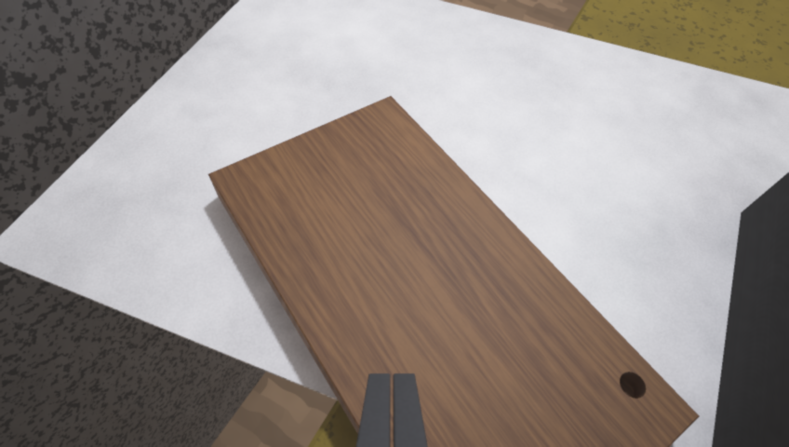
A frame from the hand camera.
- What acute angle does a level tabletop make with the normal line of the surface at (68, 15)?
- 0°
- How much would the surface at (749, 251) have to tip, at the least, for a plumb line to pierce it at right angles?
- 90°
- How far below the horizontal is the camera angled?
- 56°
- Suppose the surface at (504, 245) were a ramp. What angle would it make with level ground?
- 0°
